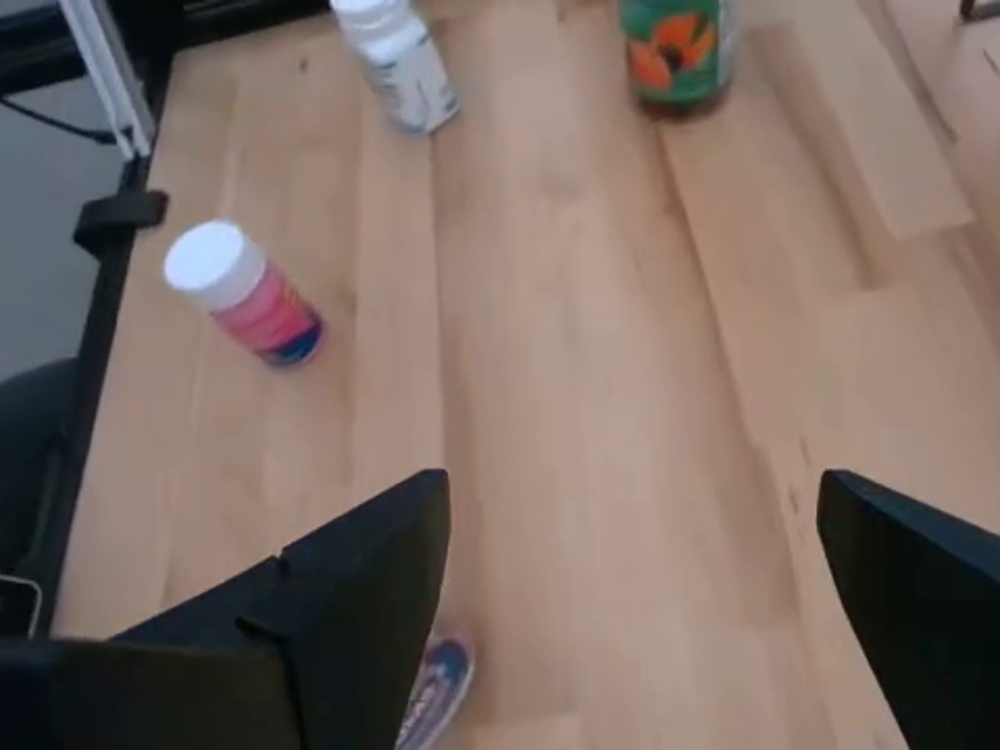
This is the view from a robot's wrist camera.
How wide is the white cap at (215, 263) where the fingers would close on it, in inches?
about 1.6 inches
